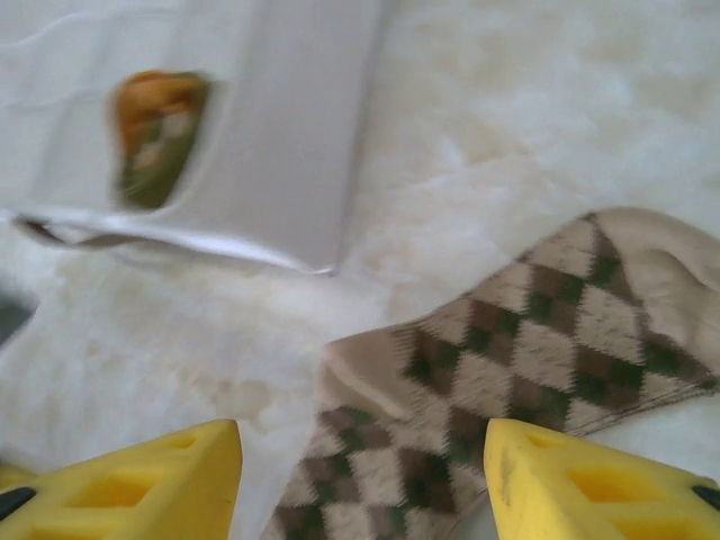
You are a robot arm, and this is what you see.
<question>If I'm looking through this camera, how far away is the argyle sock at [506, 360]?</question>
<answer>Approximately 0.202 m</answer>
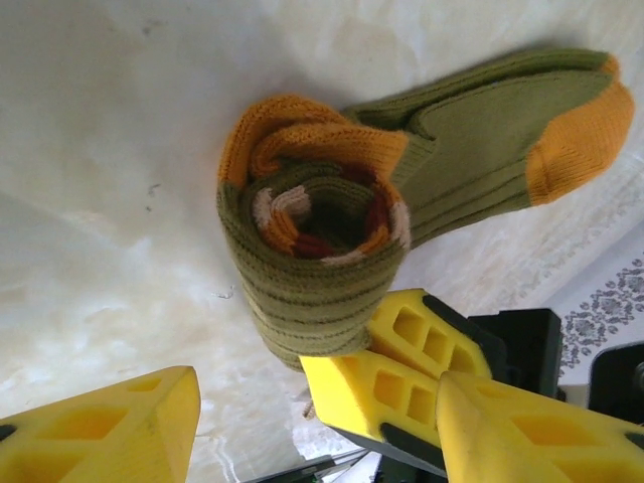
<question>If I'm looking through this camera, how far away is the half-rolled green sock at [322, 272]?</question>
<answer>Approximately 0.097 m</answer>
